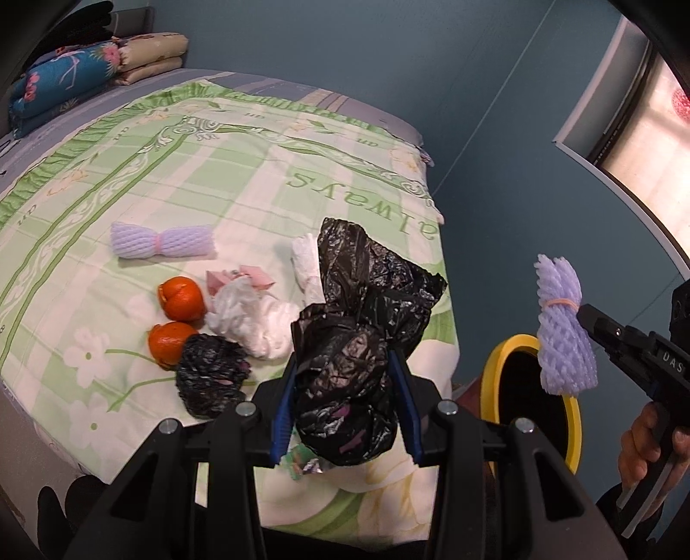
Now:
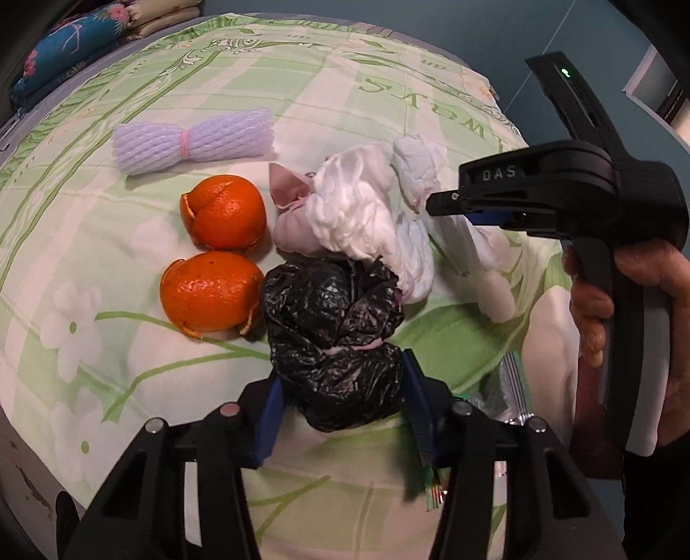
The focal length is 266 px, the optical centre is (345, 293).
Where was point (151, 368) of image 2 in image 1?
[141, 382]
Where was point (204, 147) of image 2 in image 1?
[170, 249]
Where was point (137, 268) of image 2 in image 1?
[131, 325]
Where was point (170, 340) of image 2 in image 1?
[152, 368]
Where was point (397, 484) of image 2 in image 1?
hidden
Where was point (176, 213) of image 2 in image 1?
[154, 293]
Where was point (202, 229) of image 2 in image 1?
[170, 310]
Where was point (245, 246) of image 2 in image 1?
[192, 320]
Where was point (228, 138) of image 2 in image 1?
[185, 244]
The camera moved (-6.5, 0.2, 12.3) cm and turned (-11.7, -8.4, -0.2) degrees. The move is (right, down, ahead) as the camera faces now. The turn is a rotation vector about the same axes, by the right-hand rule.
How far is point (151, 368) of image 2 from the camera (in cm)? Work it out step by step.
Match in image 1: (141, 382)
Lens distortion: too large to triangulate
Depth ≈ 11.3 cm
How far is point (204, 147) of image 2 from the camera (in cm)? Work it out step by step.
Match in image 1: (170, 249)
Lens distortion: too large to triangulate
Depth ≈ 16.8 cm
